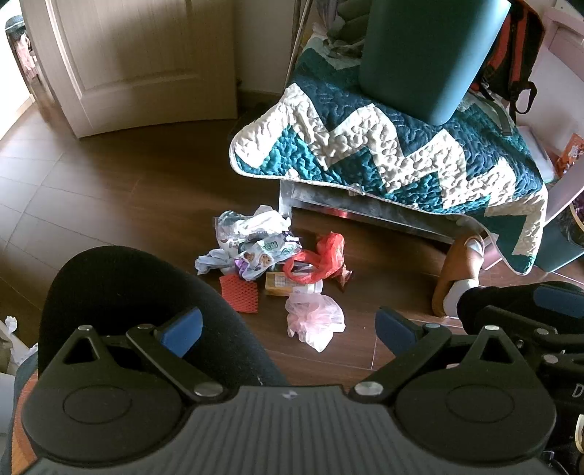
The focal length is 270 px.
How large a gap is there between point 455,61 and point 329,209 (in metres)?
0.46

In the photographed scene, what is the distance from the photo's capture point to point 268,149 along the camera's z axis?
49.5 cm

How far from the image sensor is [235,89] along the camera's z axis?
0.86 meters

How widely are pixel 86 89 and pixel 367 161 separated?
42.57 inches

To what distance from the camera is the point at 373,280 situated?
2.311ft

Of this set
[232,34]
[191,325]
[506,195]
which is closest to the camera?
[191,325]

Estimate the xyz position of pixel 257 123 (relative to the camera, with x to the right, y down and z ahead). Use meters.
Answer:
(-0.058, -0.219, 0.457)

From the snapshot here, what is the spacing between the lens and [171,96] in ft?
2.78

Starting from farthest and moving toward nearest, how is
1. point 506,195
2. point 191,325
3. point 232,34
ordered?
point 232,34 → point 506,195 → point 191,325

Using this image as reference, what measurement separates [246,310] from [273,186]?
390mm

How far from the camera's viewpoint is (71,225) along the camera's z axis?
0.72 metres

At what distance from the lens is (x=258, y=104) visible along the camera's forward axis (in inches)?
38.45

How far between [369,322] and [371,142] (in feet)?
1.42

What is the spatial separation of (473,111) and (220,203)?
2.451ft

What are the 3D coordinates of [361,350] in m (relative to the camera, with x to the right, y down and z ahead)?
(0.175, 0.257, 0.619)

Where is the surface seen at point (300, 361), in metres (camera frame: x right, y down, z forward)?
(0.024, 0.271, 0.598)

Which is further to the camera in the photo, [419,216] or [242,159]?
[419,216]

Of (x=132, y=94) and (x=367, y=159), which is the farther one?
(x=132, y=94)

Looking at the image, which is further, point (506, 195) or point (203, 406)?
point (506, 195)

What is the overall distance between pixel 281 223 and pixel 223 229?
155 millimetres

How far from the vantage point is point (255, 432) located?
4.7 centimetres

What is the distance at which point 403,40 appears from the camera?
0.32 meters

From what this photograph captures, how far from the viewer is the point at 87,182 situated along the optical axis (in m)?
0.81
